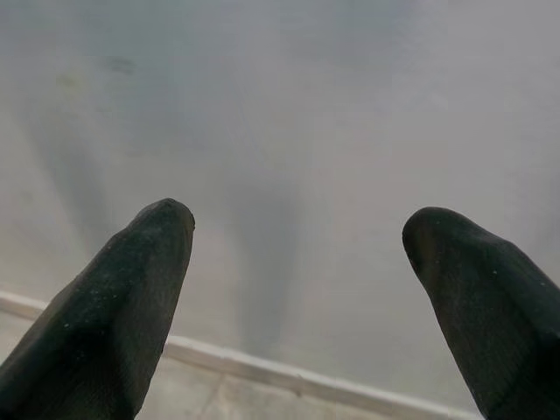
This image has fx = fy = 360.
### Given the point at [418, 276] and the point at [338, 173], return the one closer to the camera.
The point at [418, 276]

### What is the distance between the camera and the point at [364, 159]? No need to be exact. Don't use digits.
Thirty-seven centimetres

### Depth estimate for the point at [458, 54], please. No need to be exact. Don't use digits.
Twenty-nine centimetres

